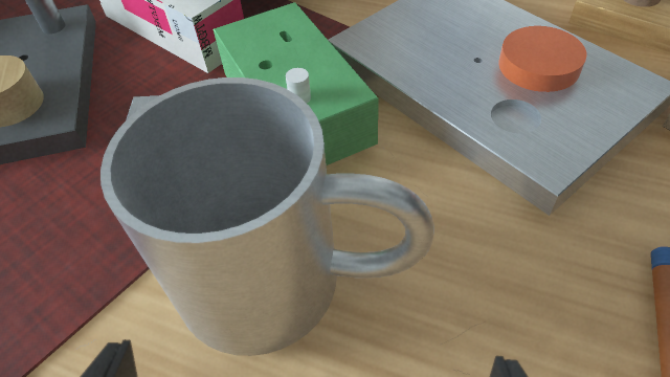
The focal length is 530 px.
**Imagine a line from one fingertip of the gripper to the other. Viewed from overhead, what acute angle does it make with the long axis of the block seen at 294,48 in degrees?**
61 deg

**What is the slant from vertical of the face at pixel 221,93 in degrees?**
0 deg

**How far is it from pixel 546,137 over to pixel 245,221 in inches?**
5.7 in

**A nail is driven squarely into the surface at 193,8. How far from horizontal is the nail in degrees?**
89 deg

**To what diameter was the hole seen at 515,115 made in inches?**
0.9 in

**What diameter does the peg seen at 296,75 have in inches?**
0.4 in

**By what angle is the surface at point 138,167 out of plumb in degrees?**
0 deg

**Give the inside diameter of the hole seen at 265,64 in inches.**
0.3 in

